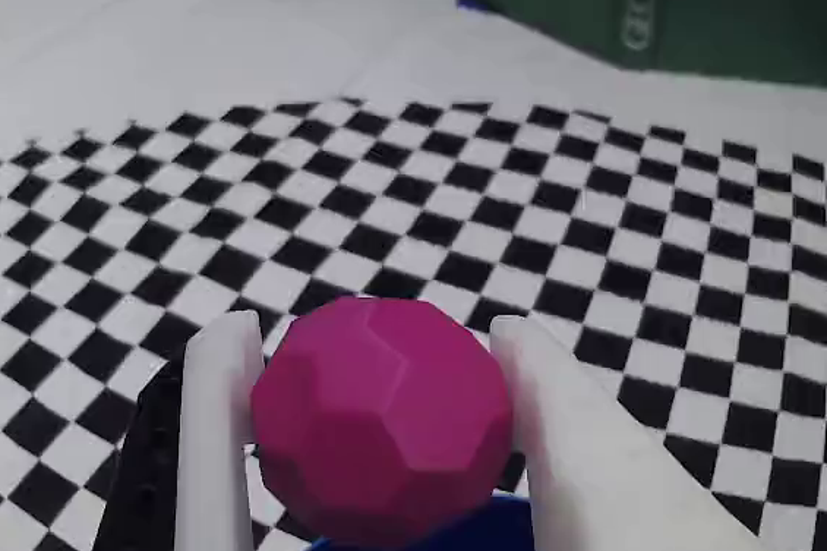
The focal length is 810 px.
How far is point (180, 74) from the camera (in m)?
0.424
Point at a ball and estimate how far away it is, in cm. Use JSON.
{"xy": [382, 403], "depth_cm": 9.1}
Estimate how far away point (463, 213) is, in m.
0.336
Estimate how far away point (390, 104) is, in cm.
40.4
